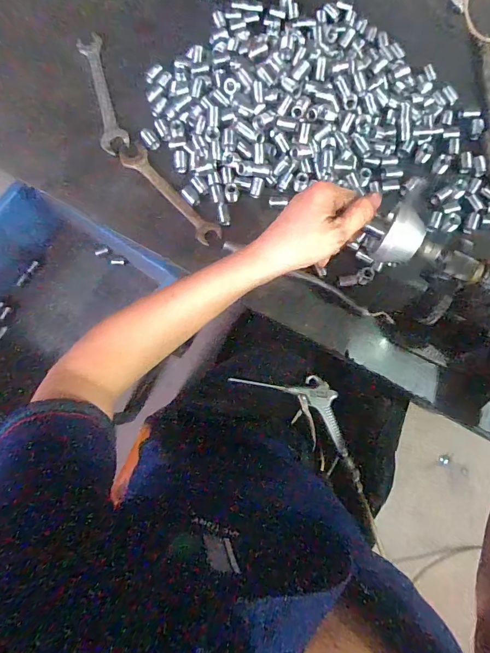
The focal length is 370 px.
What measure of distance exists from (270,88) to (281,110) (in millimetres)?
35

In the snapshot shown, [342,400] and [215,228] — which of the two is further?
[342,400]

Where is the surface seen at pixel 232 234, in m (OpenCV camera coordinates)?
(-0.016, -0.122, 0.498)

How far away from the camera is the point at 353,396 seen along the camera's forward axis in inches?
23.35

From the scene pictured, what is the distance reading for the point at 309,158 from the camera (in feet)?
1.649

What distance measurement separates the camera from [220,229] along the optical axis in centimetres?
49.8

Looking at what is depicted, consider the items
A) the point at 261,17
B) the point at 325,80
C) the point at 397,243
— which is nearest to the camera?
the point at 397,243

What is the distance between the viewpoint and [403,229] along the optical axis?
31.7 cm

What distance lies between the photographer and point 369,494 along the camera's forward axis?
559 millimetres

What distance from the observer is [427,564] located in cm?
95.0

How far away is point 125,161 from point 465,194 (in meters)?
0.467

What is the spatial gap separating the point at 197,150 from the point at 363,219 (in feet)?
0.900

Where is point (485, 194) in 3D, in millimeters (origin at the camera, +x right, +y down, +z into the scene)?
(331, -181, 514)

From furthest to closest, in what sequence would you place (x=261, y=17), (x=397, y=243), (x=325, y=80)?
(x=261, y=17), (x=325, y=80), (x=397, y=243)

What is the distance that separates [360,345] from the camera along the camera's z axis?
0.494m

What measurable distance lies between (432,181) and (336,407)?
0.357m

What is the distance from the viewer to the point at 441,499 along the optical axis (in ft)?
3.388

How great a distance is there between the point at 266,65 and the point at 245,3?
0.533 feet

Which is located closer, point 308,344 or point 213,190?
point 213,190

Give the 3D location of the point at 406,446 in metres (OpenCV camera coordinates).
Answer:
(0.486, 0.361, 1.127)

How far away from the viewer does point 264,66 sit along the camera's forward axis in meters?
0.473

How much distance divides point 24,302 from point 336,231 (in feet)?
2.083
